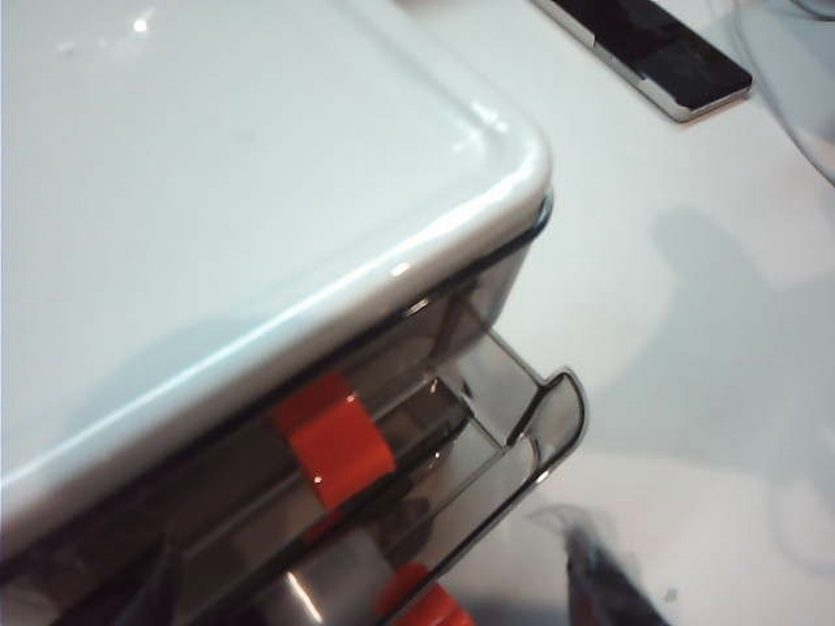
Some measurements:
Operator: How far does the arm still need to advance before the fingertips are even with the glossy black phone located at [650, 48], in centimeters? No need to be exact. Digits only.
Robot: 37
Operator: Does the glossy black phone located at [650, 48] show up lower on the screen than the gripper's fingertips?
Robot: no
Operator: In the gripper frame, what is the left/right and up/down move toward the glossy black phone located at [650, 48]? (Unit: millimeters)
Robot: 154 right, 42 up
